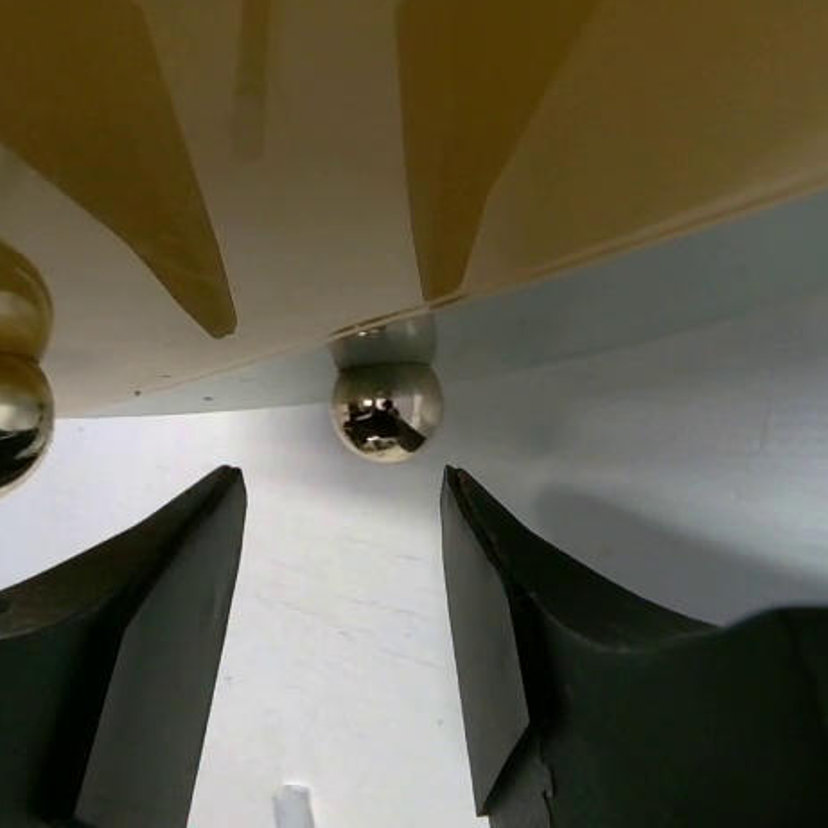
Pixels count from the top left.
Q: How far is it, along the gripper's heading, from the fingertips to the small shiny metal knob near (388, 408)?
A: about 1.0 centimeters
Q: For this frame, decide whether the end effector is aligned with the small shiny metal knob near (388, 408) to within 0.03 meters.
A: yes
